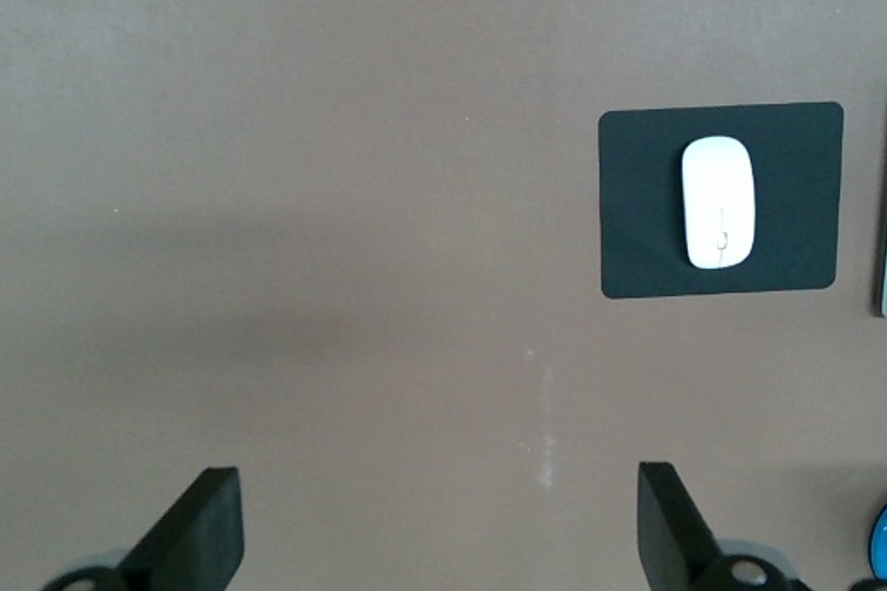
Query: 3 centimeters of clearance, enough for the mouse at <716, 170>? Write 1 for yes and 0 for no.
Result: 0
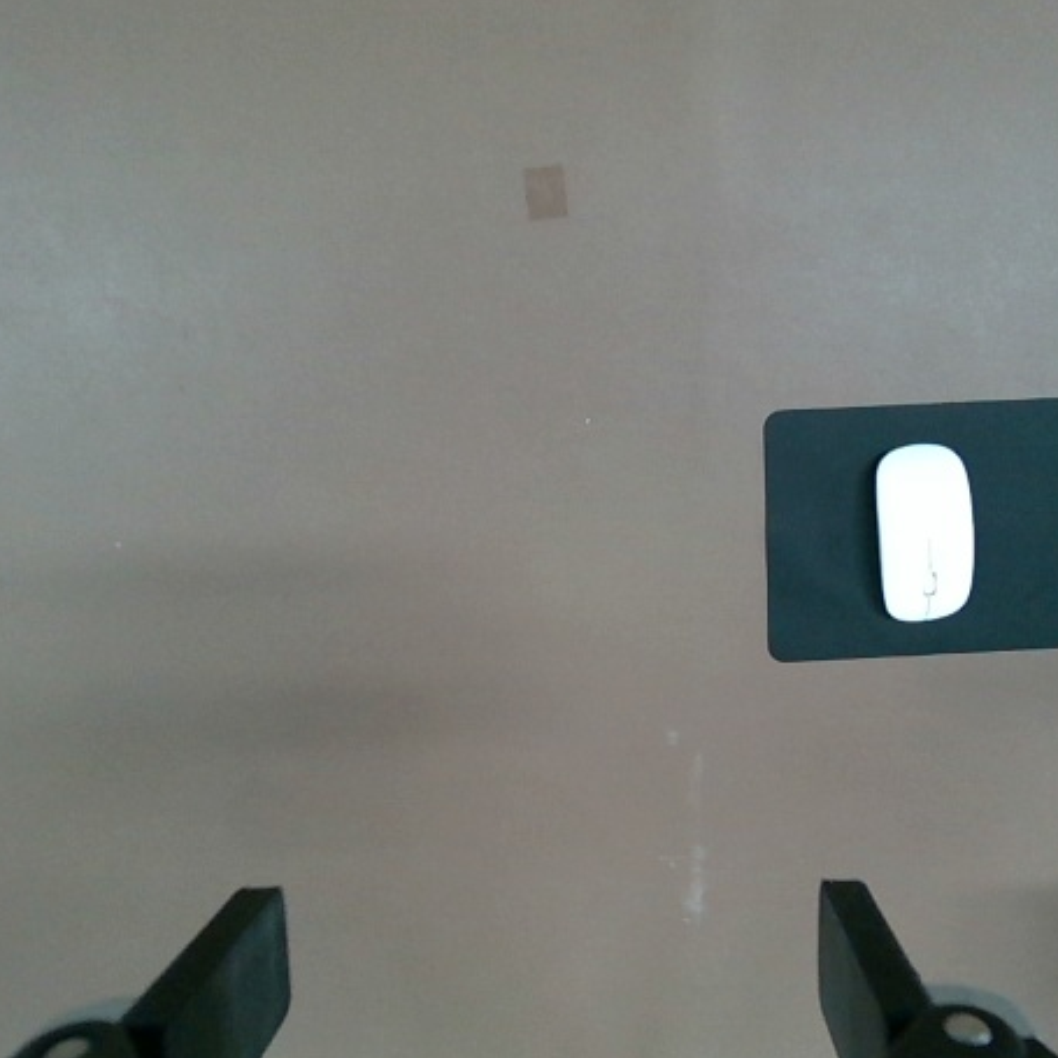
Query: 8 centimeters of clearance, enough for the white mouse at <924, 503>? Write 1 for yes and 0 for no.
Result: 1
